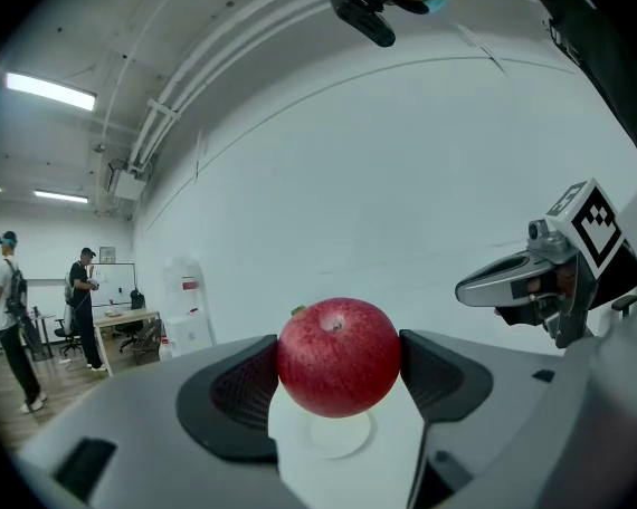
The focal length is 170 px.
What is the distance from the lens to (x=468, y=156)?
487 millimetres

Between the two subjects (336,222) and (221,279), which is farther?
(221,279)

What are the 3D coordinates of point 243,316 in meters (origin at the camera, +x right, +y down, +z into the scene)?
(-0.488, 0.395, 1.010)

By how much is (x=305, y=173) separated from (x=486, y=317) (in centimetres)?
105.2

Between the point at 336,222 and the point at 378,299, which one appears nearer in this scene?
the point at 378,299

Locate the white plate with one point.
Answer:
(336,431)

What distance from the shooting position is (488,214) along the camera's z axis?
1.505 ft

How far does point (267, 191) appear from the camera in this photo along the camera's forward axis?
0.94 meters

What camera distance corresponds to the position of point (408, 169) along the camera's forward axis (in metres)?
0.61

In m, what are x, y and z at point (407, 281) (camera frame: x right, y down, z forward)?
(0.346, 0.108, 0.600)

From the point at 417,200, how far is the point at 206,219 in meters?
1.47

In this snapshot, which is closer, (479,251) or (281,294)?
(479,251)

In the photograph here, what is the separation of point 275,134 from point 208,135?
3.400 ft

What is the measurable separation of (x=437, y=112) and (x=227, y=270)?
59.36 inches

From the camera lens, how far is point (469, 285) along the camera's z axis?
0.461ft

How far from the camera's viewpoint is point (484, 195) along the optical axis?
46.5 centimetres

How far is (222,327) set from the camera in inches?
43.99

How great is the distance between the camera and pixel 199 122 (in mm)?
1505

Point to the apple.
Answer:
(339, 355)
